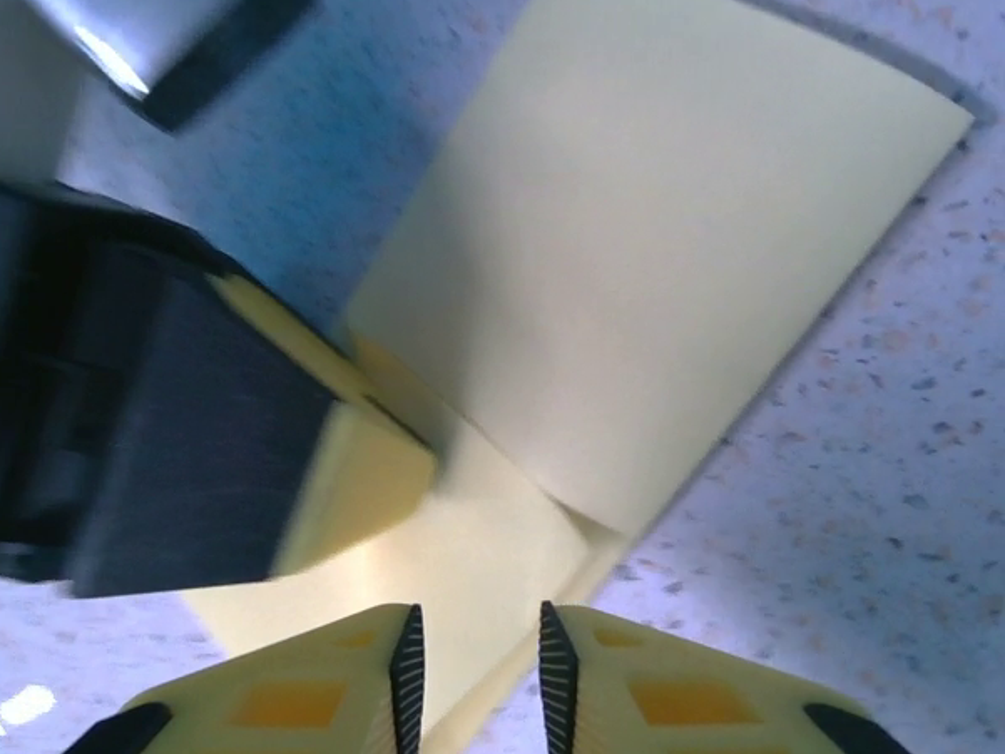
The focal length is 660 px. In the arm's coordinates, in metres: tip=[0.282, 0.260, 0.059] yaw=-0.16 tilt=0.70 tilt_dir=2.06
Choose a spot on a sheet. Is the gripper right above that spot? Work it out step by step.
Sheet: at (654, 270)
Where the gripper would land: (593, 570)
Error right in the picture: about 0.015 m
Error up in the picture: about 0.063 m
Picture right, in the arm's axes = (cos(yaw), sin(yaw)) = (cos(-0.16), sin(-0.16)) = (0.987, -0.159)
Picture up, in the arm's axes = (-sin(yaw), cos(yaw)) = (0.159, 0.987)
Move = error right * picture right + error up * picture up = 0.015 * (0.987, -0.159) + 0.063 * (0.159, 0.987) = (0.025, 0.060) m
New position = tip + move = (0.282, 0.260) + (0.025, 0.060) = (0.307, 0.320) m
Length of the move = sqrt(0.025^2 + 0.060^2) = 0.065 m
Lined up (within 0.02 m)? 0.065 >= 0.02, so no
